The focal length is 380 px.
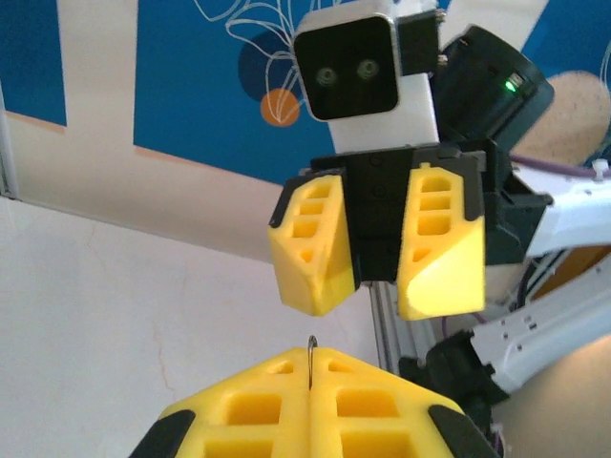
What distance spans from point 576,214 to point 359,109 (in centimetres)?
21.2

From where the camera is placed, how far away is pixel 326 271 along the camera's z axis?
5.17 inches

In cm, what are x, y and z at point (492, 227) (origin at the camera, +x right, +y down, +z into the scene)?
(8.7, 0.0, 17.4)

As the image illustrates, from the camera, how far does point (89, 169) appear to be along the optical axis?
0.673m

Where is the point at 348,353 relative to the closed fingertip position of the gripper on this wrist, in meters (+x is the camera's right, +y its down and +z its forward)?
(0.064, 0.157, 0.481)

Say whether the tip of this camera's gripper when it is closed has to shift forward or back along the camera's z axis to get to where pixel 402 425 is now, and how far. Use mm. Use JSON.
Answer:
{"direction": "back", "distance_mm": 34}

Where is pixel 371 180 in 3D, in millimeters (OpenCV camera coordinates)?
(32, -23, 182)

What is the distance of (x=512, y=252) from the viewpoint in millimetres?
265

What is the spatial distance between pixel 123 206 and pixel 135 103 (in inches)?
8.15

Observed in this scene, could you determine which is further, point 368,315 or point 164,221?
point 164,221

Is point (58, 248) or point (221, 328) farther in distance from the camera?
point (58, 248)

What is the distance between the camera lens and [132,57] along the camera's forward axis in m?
0.565

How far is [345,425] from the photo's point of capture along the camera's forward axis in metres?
0.060

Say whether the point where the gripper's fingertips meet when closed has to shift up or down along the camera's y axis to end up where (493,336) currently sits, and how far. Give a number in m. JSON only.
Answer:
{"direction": "down", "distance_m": 0.087}

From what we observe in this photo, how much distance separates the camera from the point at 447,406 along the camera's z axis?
6.4 centimetres

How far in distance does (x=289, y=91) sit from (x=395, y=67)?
458 mm

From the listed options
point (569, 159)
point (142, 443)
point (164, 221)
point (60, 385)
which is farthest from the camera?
point (164, 221)

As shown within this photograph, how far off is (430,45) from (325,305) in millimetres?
111

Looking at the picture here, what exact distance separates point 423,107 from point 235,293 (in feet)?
1.625

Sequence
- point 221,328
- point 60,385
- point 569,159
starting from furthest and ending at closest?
point 569,159, point 221,328, point 60,385

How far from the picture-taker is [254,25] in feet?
1.755

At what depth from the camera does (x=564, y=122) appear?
59.2 cm

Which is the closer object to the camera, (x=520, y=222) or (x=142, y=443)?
(x=142, y=443)

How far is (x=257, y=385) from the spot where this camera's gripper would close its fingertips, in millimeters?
24

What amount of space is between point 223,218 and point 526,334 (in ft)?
1.719

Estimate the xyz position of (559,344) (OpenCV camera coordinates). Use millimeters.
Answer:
(261, 120, 382)

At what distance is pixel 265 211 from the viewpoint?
70.6 centimetres
